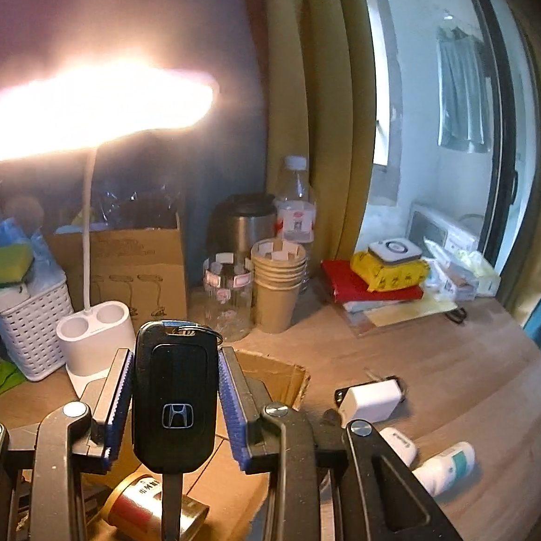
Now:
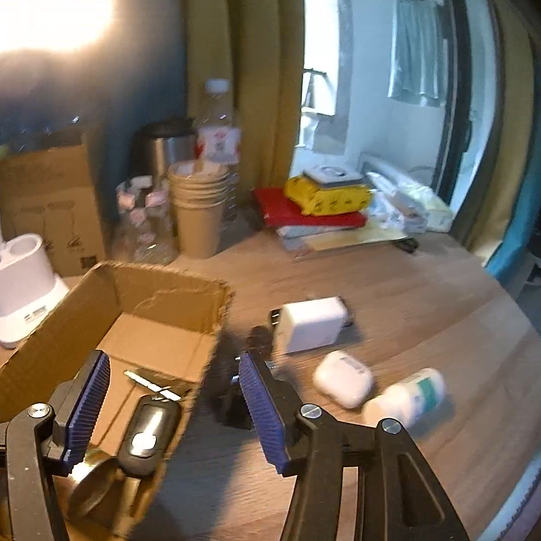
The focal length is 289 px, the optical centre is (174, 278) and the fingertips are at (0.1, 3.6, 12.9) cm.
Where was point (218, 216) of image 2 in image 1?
[295, 295]
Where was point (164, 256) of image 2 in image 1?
[241, 328]
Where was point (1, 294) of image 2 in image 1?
[84, 355]
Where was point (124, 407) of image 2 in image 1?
[209, 466]
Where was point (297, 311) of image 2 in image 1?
[361, 394]
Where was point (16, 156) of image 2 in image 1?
[111, 231]
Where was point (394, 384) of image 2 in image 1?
[433, 456]
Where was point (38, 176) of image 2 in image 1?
[129, 250]
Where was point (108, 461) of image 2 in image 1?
[203, 512]
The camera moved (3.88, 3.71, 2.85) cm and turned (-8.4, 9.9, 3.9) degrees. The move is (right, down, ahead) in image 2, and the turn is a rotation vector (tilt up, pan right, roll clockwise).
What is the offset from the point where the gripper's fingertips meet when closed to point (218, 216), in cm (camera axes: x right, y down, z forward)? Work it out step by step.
Same point in image 1: (295, 295)
Lens distortion: too large to triangulate
Estimated depth ≈ 34.6 cm
Right of the camera ≈ 5.4 cm
Down from the camera ≈ -7.6 cm
From the fingertips = (right, down, depth) - fingertips = (5.4, -7.6, 34.6) - (0.1, 3.6, 12.9) = (5.3, -11.2, 21.7) cm
Is that point where the fingertips would close? no
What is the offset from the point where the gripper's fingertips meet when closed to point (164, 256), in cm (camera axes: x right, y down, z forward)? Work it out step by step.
Same point in image 1: (241, 328)
Lens distortion: too large to triangulate
Estimated depth ≈ 36.6 cm
Right of the camera = (x - centre x) · depth / focal length = (164 - 174) · 36.6 / 289 = -1.3 cm
Down from the camera = (y - centre y) · depth / focal length = (256 - 278) · 36.6 / 289 = -2.8 cm
From the fingertips = (right, down, depth) - fingertips = (-1.3, -2.8, 36.6) - (0.1, 3.6, 12.9) = (-1.4, -6.4, 23.7) cm
Is that point where the fingertips would close? no
